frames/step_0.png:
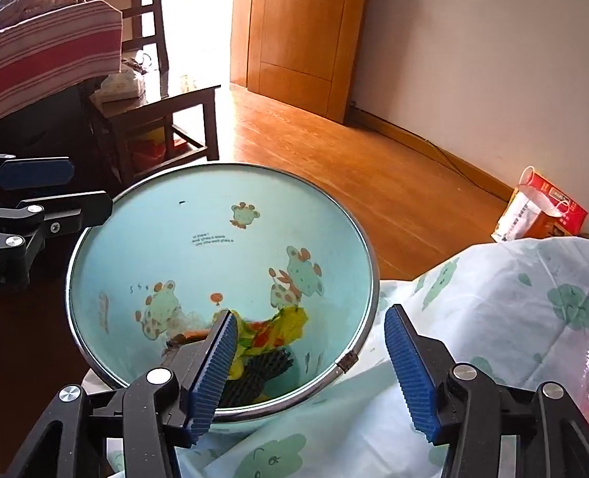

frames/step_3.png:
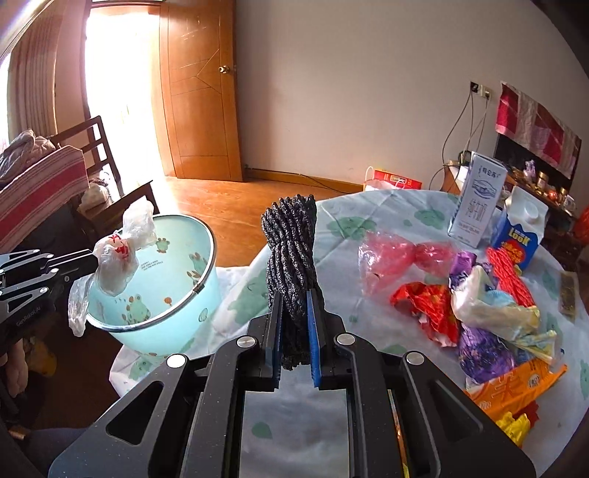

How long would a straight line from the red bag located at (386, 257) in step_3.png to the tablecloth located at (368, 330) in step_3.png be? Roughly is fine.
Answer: I get 3 inches.
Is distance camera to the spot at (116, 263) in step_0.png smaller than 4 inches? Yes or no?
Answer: no
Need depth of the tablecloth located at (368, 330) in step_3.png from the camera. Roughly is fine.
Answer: I'd estimate 7 inches.
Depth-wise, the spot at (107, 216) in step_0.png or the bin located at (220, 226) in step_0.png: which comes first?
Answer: The spot at (107, 216) in step_0.png is nearer the lens.
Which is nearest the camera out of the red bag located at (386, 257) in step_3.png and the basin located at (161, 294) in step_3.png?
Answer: The red bag.
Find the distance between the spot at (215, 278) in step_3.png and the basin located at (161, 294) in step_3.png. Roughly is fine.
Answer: Around 9 inches, point to point.
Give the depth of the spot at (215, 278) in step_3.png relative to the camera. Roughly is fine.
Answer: That's 10 inches.
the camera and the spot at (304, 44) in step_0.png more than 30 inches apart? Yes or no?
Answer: yes
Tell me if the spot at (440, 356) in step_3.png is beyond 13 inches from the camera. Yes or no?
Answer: no
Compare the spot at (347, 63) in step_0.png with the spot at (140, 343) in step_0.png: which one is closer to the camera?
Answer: The spot at (140, 343) in step_0.png is nearer the lens.
